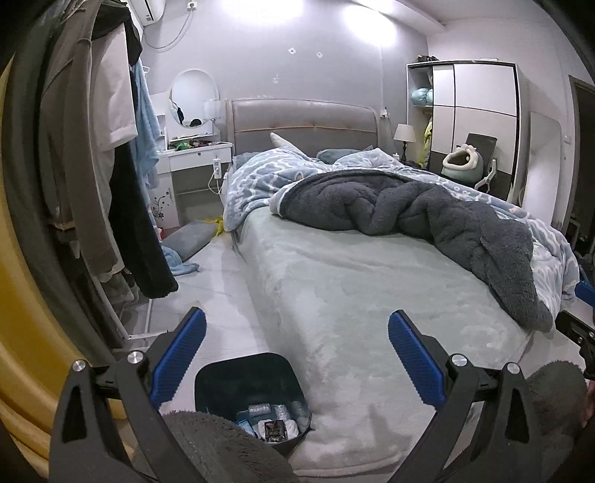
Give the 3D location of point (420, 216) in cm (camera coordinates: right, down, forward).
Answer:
(35.7, -8.4, 57.8)

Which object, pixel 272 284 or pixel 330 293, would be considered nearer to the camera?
pixel 330 293

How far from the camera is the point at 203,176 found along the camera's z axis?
1.753m

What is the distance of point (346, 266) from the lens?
0.506 meters

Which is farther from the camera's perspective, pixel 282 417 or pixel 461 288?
pixel 282 417

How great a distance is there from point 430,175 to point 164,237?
196.2 cm

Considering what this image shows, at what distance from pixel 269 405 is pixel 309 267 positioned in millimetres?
450

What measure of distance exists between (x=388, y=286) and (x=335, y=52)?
7.960 feet

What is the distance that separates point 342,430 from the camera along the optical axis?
0.234 m

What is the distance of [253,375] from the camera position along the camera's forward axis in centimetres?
49.7

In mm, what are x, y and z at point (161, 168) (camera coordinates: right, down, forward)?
(-970, -563, 1389)

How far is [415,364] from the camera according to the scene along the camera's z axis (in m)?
0.079

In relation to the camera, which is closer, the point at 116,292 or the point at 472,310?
the point at 472,310

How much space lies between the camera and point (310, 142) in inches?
72.95

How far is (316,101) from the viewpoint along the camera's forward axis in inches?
71.76

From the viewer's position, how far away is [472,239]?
465 millimetres

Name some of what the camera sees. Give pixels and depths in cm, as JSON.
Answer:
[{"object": "bin", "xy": [245, 375], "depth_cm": 49.2}]

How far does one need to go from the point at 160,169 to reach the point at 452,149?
2.757m
